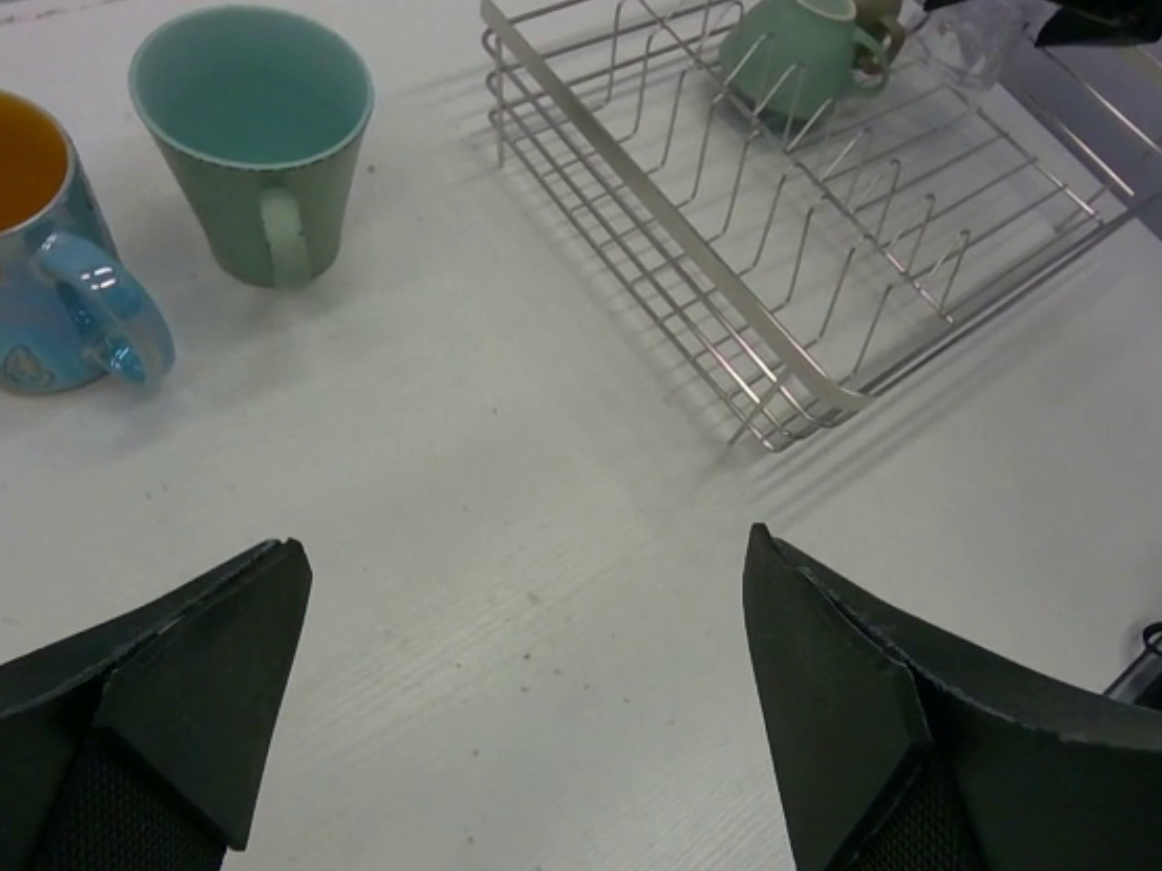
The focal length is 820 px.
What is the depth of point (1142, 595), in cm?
48.7
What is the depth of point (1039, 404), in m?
0.537
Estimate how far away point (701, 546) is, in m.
0.438
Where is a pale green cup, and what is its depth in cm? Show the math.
Location: (787, 57)
Edge pixels: (764, 1), (829, 101)
Size in the image = √((829 − 764)² + (101 − 1)²) = 119 px
True size ≈ 7.8 cm
Depth = focal length × true size / size in the image = 820 × 7.8 / 119 = 53.7 cm
